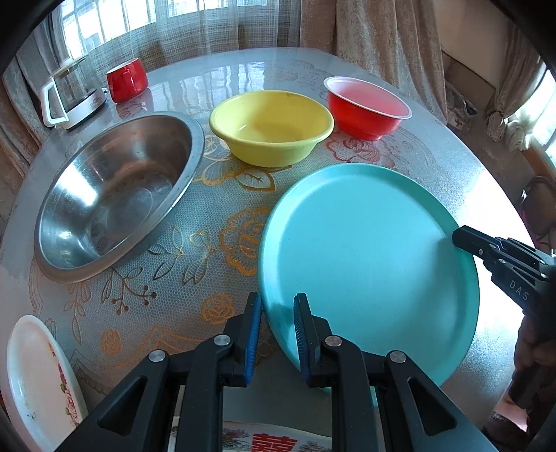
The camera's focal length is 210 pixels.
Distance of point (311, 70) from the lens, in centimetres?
36.0 cm
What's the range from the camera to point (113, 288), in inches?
5.1 in
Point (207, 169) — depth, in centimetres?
18.9 cm
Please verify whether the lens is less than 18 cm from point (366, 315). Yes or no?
yes
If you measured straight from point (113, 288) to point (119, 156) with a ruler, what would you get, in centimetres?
13.2 cm
